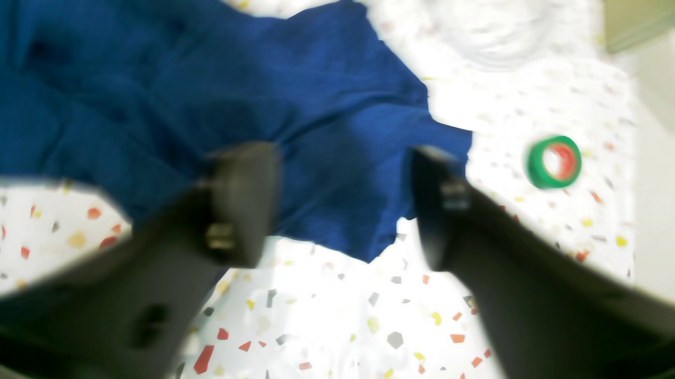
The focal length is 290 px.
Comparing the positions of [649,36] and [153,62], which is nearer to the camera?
[153,62]

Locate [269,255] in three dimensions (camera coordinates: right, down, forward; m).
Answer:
(-0.054, 0.052, 0.228)

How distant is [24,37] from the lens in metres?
0.196

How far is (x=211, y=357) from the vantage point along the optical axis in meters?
0.213

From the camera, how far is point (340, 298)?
0.235 meters

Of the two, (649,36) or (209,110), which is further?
(649,36)

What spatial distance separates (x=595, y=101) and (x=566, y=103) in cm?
3.8

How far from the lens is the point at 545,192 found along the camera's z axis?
0.279 metres

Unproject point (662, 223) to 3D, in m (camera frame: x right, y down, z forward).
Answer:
(0.350, 0.037, 0.305)

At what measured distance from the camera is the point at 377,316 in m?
0.239

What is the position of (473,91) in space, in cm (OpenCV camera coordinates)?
(12.9, -9.4, 27.4)

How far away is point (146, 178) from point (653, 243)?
48.6cm

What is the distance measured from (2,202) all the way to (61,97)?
0.084 metres

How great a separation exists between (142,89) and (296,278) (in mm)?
183

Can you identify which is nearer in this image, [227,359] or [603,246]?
[227,359]

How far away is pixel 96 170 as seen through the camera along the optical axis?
207mm

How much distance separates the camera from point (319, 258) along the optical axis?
0.771 feet

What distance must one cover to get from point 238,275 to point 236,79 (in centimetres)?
14.9

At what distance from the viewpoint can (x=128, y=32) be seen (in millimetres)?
213

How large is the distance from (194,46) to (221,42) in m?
0.020

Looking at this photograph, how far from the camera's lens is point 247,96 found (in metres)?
0.213
